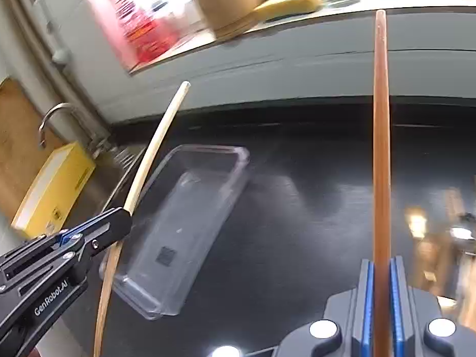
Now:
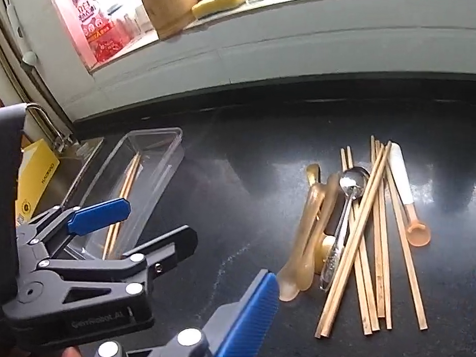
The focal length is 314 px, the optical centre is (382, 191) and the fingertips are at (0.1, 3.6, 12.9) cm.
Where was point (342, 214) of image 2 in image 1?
[456, 271]
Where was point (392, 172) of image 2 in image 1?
out of view
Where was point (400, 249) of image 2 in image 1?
out of view
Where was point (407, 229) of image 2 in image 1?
out of view
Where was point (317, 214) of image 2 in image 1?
[431, 273]
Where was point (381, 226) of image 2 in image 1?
out of view
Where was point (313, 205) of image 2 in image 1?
[422, 259]
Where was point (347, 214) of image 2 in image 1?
[464, 273]
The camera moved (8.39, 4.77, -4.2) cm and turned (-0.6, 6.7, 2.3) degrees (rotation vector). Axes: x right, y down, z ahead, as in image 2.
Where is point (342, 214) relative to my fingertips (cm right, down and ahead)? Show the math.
In image 1: (456, 271)
Lens distortion: small
Without the rotation = (456, 271) rotated by (0.6, -6.7, -2.3) degrees = (421, 264)
Parallax in x = 421 − 342 = 79 px
Pixels from centre = 421 − 382 = 39 px
Depth = (focal length × move right − pixels from centre × move ahead) ÷ parallax = (314 × 8.39 − 39 × (-4.2)) ÷ 79 = (2634.46 − (-163.8)) ÷ 79 = 2798.26 ÷ 79 = 35.4 cm
Right of the camera = (x − centre x) × depth ÷ focal length = (342 − 382) × 35.4 ÷ 314 = -4.5 cm
Down from the camera = (y − centre y) × depth ÷ focal length = (214 − 191) × 35.4 ÷ 314 = 2.6 cm
Offset = (right, down, depth) − fingertips = (-4.5, 2.6, 35.4) − (0.1, 3.6, 12.9) = (-4.6, -1.0, 22.5) cm
Would closing now pinch that exact spot? no
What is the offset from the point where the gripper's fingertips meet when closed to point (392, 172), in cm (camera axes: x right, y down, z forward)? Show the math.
In image 1: out of view, so can't triangulate
Depth by eye ≈ 37.5 cm
Right of the camera = (x − centre x) × depth ÷ focal length = (392 − 382) × 37.5 ÷ 314 = 1.2 cm
Down from the camera = (y − centre y) × depth ÷ focal length = (172 − 191) × 37.5 ÷ 314 = -2.3 cm
Offset = (right, down, depth) − fingertips = (1.2, -2.3, 37.5) − (0.1, 3.6, 12.9) = (1.1, -5.9, 24.6) cm
Would closing now pinch that exact spot? no
